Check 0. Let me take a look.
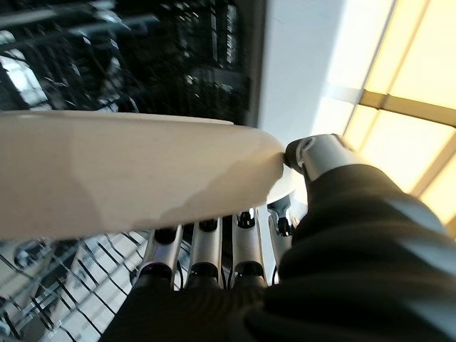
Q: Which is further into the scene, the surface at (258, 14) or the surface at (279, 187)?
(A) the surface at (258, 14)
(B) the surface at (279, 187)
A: A
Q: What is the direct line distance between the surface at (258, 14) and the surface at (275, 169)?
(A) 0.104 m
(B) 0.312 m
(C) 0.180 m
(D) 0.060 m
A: A
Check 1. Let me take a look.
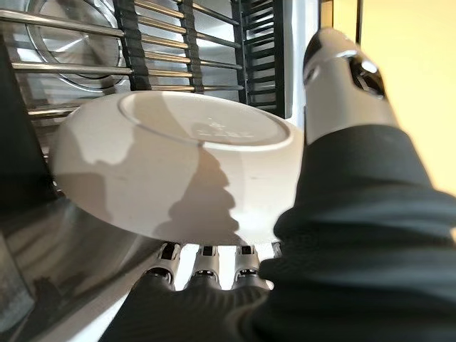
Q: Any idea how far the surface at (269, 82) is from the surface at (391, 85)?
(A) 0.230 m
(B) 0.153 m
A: A
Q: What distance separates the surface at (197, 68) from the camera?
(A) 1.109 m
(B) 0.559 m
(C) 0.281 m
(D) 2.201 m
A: C
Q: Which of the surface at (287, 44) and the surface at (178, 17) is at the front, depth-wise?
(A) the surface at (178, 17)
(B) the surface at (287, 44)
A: A
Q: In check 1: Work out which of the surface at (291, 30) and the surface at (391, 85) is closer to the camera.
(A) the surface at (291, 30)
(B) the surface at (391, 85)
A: A
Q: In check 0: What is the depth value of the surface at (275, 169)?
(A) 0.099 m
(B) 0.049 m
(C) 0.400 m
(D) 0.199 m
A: A
